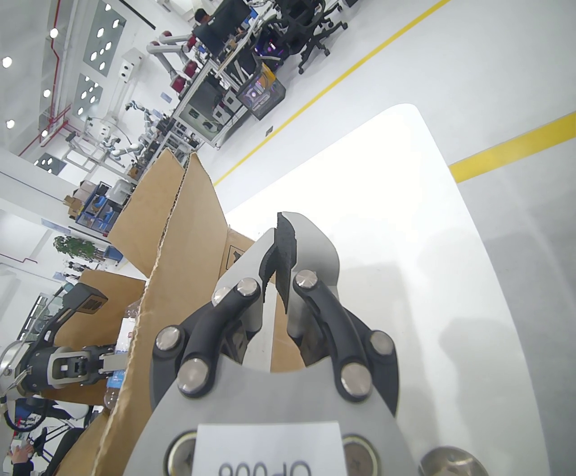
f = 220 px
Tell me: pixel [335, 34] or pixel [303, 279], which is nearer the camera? pixel [303, 279]
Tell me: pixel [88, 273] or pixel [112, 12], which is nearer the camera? pixel [88, 273]
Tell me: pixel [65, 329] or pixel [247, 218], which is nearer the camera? pixel [65, 329]
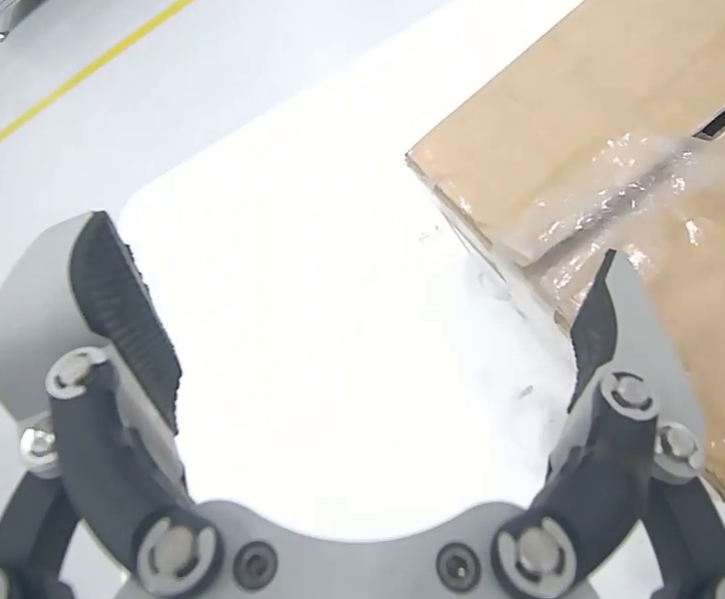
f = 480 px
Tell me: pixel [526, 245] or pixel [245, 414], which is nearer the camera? pixel [526, 245]
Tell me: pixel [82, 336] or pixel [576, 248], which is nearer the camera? pixel [82, 336]
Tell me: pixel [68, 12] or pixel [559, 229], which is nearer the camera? pixel [559, 229]
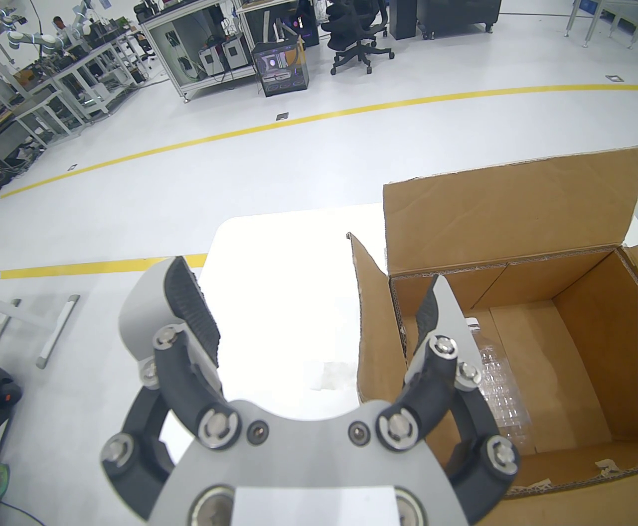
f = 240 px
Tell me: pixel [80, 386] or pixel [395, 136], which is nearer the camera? pixel [80, 386]
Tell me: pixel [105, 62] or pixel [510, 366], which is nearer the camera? pixel [510, 366]
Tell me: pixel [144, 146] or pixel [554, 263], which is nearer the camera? pixel [554, 263]
